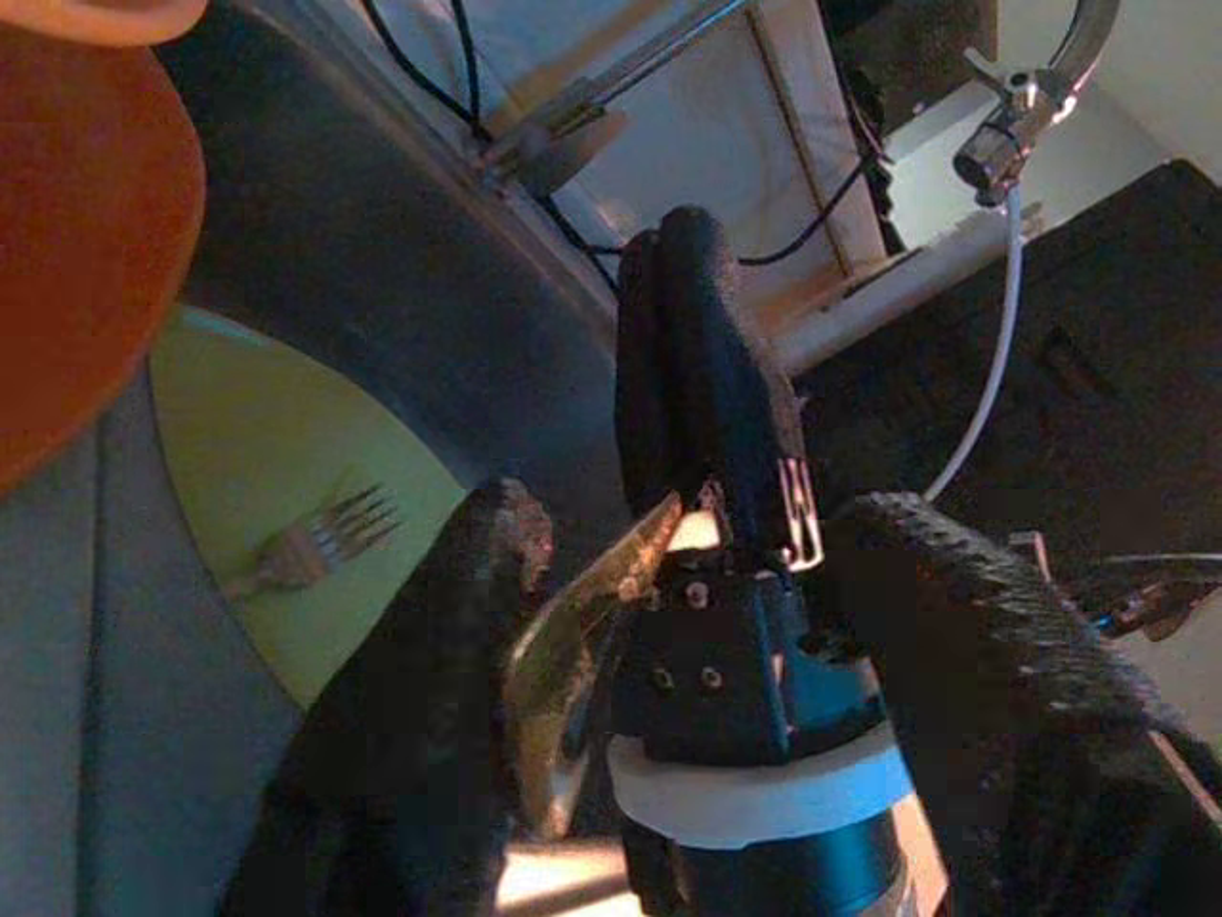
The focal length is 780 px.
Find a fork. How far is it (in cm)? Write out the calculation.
Location: (316, 545)
Opposite edges: (293, 522), (326, 575)
Size in pixels = √((326 - 293)² + (575 - 522)²) = 62 px
Actual size ≈ 2.8 cm
Distance from the camera = focal length × actual size / size in pixels = 780 × 2.8 / 62 = 35.2 cm
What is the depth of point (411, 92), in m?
0.44
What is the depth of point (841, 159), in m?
0.63
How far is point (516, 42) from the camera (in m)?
0.51
